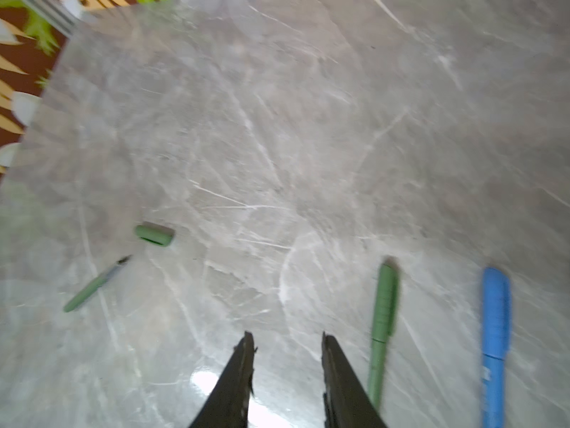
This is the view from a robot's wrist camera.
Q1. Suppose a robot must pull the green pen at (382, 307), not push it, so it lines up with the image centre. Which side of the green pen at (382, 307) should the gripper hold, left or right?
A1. left

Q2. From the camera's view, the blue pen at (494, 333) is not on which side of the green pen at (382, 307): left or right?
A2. left

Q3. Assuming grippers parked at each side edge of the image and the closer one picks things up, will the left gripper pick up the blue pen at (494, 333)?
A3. no

